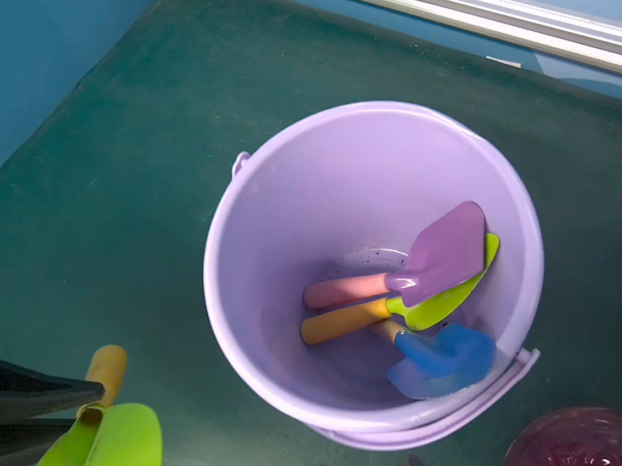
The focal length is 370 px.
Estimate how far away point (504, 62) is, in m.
0.496
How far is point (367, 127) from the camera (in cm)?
27.1
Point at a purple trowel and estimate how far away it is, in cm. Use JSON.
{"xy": [444, 261], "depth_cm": 28.6}
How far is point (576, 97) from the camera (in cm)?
47.0
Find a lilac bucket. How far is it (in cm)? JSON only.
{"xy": [331, 199], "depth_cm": 32.6}
